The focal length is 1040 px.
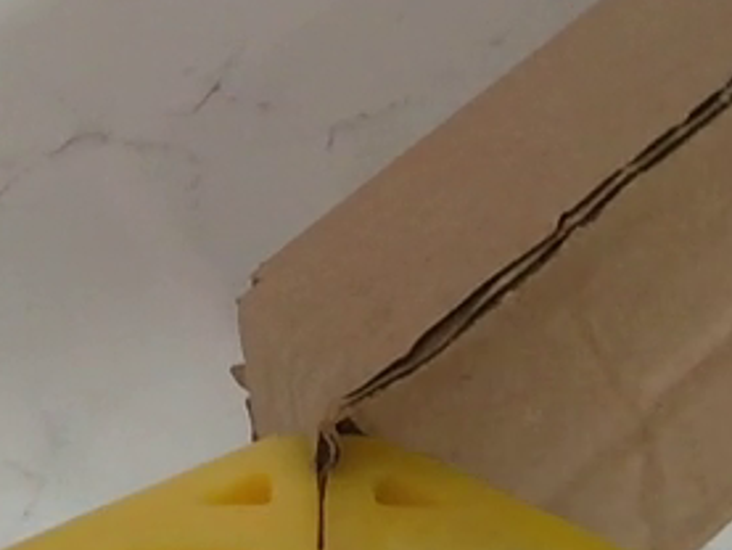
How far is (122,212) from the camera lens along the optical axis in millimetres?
304

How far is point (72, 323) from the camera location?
29.9 cm

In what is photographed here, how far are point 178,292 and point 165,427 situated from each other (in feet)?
0.125

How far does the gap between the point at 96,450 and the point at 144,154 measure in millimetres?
87

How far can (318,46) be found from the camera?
0.313 m

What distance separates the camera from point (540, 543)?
7.5cm

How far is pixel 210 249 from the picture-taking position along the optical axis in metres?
0.302

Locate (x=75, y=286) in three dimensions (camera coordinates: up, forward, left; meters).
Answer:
(-0.003, 0.300, 0.085)

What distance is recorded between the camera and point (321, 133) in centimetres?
30.9

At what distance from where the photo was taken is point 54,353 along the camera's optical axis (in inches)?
11.70

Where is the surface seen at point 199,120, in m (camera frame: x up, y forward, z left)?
(0.047, 0.309, 0.051)

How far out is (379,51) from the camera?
31.3 centimetres

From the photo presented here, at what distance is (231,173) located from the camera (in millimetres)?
306

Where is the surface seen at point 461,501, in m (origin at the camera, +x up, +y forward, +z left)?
(-0.017, 0.081, -0.007)
